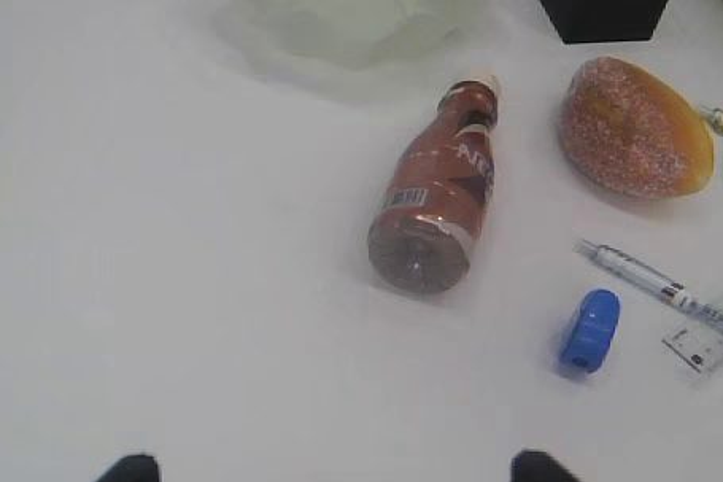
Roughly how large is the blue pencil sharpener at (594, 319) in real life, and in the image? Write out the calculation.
True size ~ 4.3 cm
Opposite edges: (576, 368), (606, 289)
Apparent size = sqrt((606 - 576)**2 + (368 - 289)**2) = 85 px
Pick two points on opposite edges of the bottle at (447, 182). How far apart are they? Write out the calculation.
True size ~ 5.3 cm
Opposite edges: (398, 165), (490, 197)
Apparent size = sqrt((490 - 398)**2 + (197 - 165)**2) = 97 px
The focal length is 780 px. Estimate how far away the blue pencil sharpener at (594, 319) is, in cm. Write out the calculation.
Distance from the camera = focal length * true size / apparent size = 780 * 4.3 / 85 = 39.5 cm
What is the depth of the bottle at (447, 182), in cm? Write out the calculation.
Distance from the camera = focal length * true size / apparent size = 780 * 5.3 / 97 = 42.6 cm
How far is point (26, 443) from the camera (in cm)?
37.0
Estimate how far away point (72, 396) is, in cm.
38.6
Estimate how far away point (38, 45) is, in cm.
55.4
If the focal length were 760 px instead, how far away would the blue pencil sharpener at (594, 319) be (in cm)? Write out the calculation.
Distance from the camera = focal length * true size / apparent size = 760 * 4.3 / 85 = 38.4 cm
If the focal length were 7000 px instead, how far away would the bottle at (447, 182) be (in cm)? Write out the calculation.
Distance from the camera = focal length * true size / apparent size = 7000 * 5.3 / 97 = 382.5 cm
